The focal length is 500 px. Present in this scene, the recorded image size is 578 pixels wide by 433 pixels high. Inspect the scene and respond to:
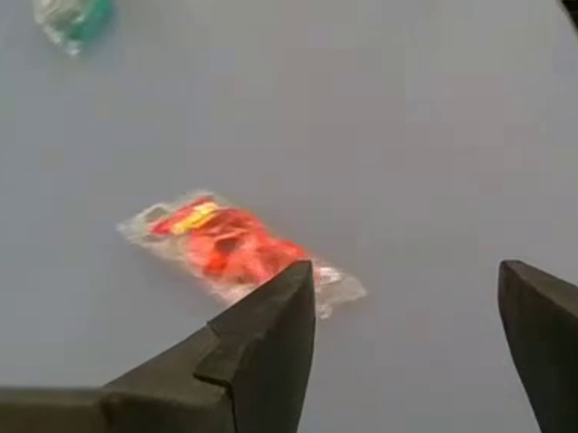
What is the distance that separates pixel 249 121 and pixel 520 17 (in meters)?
0.175

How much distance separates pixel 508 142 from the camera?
0.211 metres

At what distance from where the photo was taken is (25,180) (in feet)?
0.671

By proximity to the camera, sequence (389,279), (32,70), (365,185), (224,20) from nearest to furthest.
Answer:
1. (389,279)
2. (365,185)
3. (32,70)
4. (224,20)

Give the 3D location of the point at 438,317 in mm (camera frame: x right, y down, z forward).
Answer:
(51, 35, 164)

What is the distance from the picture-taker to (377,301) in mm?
169

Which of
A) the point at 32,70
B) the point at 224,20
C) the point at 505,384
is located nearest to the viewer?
the point at 505,384

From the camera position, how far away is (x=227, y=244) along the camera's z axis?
0.177 m

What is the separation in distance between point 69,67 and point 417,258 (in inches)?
7.19

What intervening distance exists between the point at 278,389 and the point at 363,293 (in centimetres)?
9.5

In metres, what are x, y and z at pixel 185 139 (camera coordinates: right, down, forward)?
(-0.043, -0.032, 0.215)

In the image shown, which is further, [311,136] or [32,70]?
[32,70]

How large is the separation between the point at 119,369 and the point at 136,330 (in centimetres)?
1.3

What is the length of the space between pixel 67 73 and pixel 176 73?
0.048 metres

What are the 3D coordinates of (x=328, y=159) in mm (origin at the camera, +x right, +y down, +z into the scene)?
(17, -24, 207)

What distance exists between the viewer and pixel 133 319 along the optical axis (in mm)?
169

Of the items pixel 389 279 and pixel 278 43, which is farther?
pixel 278 43

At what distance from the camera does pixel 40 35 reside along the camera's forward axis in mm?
259

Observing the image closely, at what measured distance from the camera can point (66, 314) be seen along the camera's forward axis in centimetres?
17.1

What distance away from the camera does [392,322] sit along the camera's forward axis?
0.164 metres

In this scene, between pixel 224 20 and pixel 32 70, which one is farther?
pixel 224 20

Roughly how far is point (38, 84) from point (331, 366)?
0.183 metres

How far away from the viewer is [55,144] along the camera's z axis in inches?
8.49
